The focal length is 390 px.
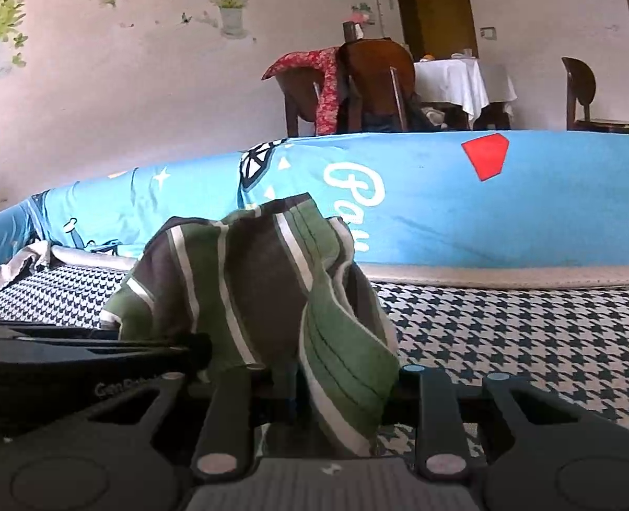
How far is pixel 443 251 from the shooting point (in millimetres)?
464

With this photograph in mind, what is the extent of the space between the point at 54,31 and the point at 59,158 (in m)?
0.538

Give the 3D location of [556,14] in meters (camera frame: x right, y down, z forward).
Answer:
(2.339, -2.383, 2.721)

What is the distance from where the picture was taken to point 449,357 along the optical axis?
1.063 ft

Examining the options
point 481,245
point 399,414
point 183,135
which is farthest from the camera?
point 183,135

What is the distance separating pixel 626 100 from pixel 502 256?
152.02 inches

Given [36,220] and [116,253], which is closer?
[116,253]

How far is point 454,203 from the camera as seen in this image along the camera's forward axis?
451mm

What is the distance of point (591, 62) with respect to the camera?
106.50 inches

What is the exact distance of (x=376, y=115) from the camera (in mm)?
1562

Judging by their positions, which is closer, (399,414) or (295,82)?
(399,414)

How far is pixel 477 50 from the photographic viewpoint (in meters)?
3.447

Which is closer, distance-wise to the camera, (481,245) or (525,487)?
(525,487)

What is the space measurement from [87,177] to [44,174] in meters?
0.189

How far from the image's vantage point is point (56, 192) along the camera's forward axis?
82.9 centimetres

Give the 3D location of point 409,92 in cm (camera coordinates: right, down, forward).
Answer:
(37.2, -65.0, 142.2)

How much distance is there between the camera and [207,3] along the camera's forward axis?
1.602m

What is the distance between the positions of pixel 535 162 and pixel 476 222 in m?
0.107

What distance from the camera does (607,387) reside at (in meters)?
0.234

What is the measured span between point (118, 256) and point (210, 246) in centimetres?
60.8

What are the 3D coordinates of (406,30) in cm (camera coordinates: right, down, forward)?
(93.7, -236.8, 350.4)

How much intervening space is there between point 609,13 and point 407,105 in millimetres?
3124

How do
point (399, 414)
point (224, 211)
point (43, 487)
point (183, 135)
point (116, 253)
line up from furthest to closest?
point (183, 135) > point (116, 253) > point (224, 211) > point (399, 414) > point (43, 487)
